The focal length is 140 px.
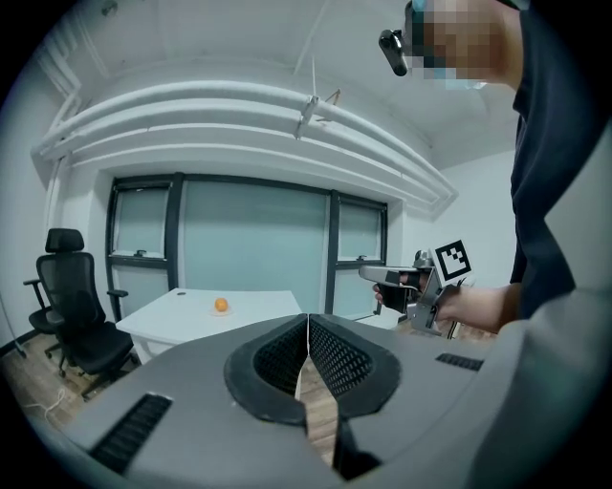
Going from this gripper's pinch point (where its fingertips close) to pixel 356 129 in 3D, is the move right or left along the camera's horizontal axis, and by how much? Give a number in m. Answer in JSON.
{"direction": "right", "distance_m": 0.352}

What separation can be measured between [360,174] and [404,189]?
82.4 cm

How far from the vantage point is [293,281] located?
157.6 centimetres

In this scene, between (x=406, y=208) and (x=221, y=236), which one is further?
(x=406, y=208)

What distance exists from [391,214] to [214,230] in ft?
7.309

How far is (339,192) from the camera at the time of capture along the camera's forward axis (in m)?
1.673

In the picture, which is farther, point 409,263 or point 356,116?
point 409,263

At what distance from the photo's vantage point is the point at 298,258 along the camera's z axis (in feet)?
5.217

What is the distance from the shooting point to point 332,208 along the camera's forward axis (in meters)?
1.636

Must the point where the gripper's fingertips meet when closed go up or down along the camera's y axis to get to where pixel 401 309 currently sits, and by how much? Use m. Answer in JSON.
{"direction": "down", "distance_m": 0.076}

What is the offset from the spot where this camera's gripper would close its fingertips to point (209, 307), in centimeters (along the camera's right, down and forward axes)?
(-55.5, 30.4, 57.1)

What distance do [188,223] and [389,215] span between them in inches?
97.83

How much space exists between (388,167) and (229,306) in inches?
79.21

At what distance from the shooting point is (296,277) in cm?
158.9

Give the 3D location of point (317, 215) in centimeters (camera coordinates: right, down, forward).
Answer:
(12.3, -33.1, 166.0)

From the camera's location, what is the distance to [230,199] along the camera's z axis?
4.351 feet

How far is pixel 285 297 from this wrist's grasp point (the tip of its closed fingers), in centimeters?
93.3

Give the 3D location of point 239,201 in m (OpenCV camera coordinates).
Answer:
(-0.691, -0.435, 1.358)

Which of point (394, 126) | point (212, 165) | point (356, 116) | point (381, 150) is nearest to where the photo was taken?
point (356, 116)

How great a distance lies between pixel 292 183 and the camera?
1495mm

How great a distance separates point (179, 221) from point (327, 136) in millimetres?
1561

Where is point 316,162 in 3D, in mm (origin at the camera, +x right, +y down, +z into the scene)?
(83, -785, 1289)

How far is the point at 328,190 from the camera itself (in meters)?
1.641

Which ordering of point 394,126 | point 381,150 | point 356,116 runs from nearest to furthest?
point 356,116 → point 381,150 → point 394,126

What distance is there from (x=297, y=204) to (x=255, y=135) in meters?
0.813

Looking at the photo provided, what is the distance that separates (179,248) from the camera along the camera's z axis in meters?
1.148

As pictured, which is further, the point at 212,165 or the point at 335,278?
the point at 335,278
